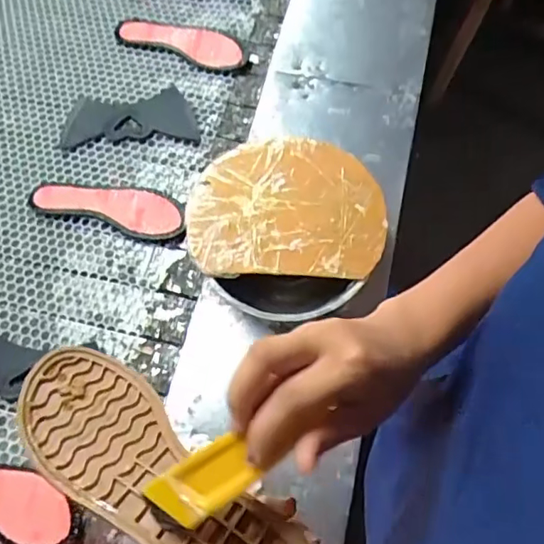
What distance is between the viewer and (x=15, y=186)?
81.8 centimetres

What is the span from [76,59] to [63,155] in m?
0.193

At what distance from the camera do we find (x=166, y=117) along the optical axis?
0.841 meters

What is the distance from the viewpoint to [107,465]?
1.147 ft

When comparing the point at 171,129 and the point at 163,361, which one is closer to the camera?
the point at 163,361

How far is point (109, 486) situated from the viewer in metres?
0.338

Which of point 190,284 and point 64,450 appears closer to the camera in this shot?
point 64,450

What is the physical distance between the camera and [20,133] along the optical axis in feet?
2.800

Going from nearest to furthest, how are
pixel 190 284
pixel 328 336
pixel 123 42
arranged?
pixel 328 336
pixel 190 284
pixel 123 42

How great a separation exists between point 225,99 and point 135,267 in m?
0.316

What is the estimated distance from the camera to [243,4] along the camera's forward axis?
3.047ft

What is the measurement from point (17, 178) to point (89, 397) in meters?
0.550

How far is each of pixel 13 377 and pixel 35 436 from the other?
380mm

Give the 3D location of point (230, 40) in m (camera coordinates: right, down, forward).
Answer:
(-0.068, -0.383, 0.878)

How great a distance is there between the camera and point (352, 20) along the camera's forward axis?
35.88 inches

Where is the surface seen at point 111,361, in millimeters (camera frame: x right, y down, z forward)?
(-124, 69, 416)

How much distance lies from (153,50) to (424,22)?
457 millimetres

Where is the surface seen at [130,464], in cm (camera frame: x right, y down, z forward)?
(-9.2, 12.4, 35.0)

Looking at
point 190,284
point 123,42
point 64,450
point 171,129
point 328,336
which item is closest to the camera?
point 328,336

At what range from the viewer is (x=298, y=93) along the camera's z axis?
0.826 m

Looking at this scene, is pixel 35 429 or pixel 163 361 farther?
pixel 163 361

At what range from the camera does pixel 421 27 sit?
89.3 centimetres

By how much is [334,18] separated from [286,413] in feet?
2.680
